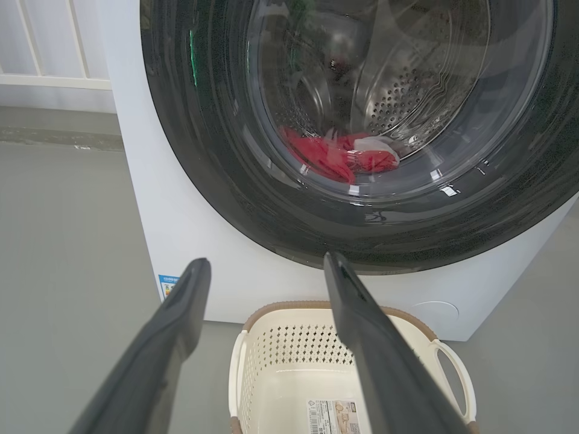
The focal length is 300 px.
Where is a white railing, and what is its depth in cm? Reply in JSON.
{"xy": [95, 85], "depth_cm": 89.7}
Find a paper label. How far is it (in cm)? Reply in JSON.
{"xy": [333, 419], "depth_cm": 41.3}
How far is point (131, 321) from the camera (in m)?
0.508
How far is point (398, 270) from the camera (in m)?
0.372
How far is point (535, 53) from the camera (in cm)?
26.5
